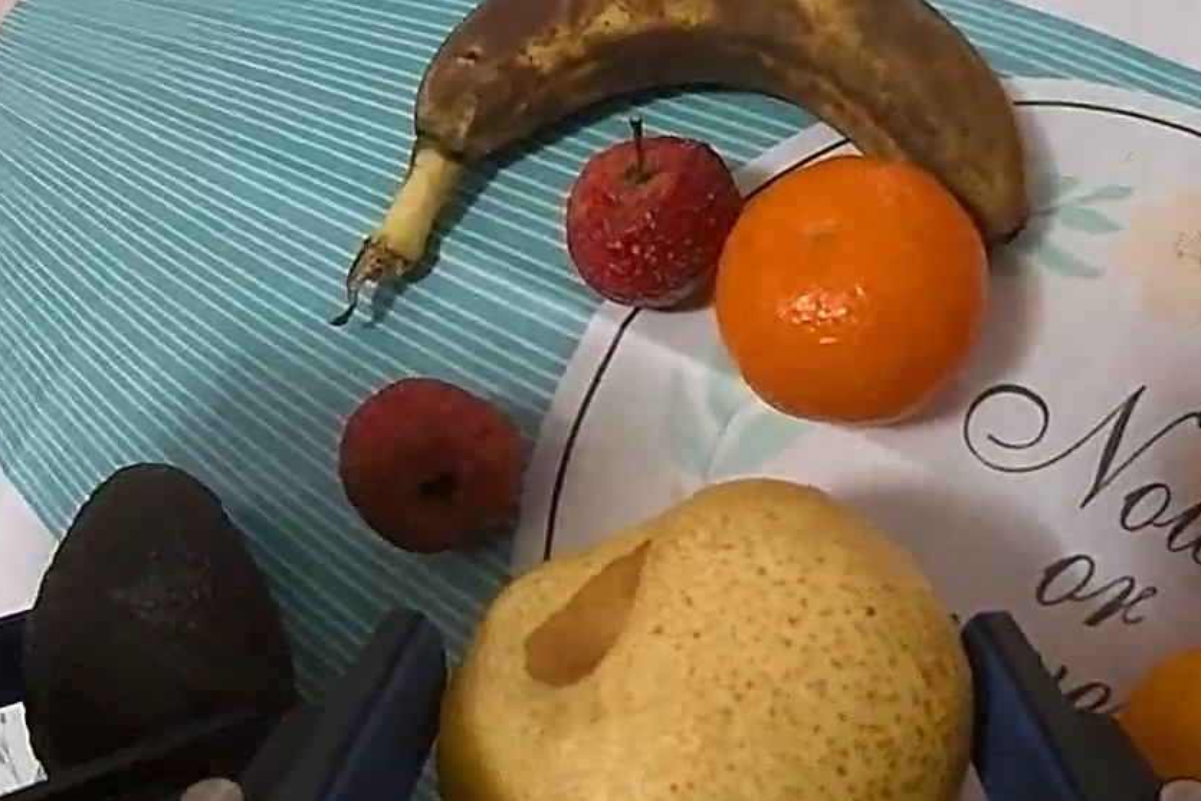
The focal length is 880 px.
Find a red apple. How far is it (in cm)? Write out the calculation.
Location: (658, 203)
Edge pixels: (613, 299), (682, 137)
Span in the image = √((682 - 613)² + (299 - 137)²) = 176 px
Physical span ≈ 3.3 cm
Distance = focal length × physical span / span in the image = 880 × 3.3 / 176 = 16.5 cm
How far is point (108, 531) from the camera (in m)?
0.137
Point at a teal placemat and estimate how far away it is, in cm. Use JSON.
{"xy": [121, 236], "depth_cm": 22.2}
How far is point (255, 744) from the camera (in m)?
0.126
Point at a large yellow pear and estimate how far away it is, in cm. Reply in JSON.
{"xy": [705, 735], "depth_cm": 8.4}
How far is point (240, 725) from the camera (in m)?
0.124
